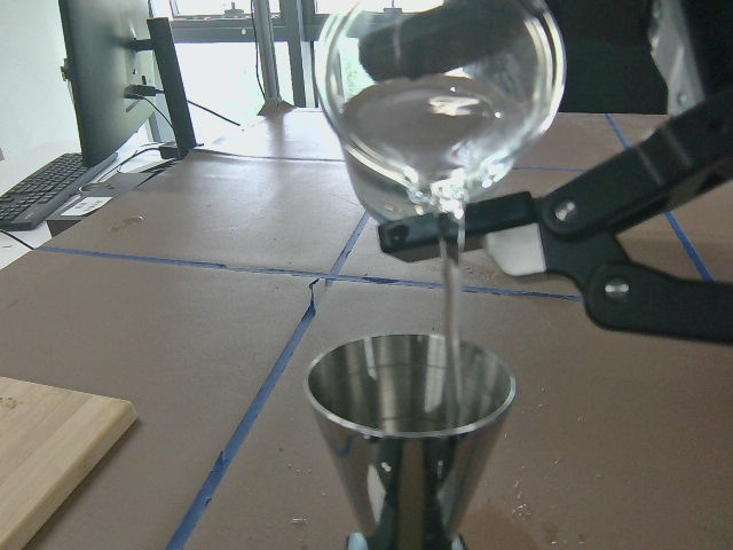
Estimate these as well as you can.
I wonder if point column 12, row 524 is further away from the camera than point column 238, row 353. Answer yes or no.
No
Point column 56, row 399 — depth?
41.2 cm
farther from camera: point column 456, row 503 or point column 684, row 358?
Point column 684, row 358
